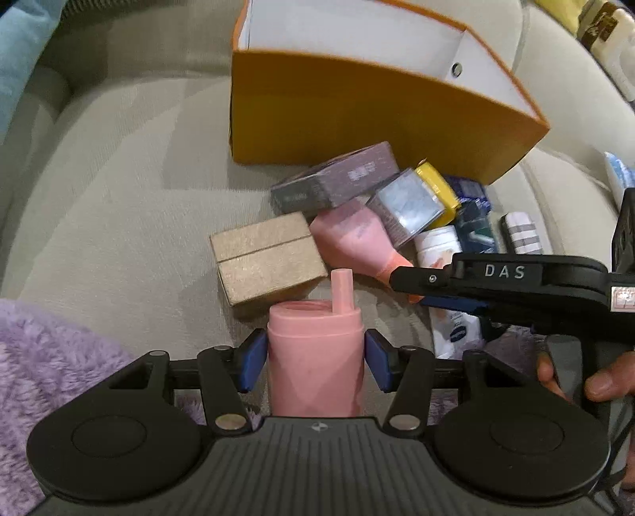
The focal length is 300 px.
Q: Estimate the real-world distance between the sofa located at x=119, y=198 and the pink cup located at x=316, y=357. (in centimeters) Return JSON.
A: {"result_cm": 20.6}
Q: The surface at x=220, y=251 and the surface at x=101, y=142: which one is nearer to the camera? Return JSON.
A: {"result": "surface at x=220, y=251"}
Q: what depth is the orange box located at x=357, y=119 at
(in centimeters) Return JSON.
A: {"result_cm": 19.6}
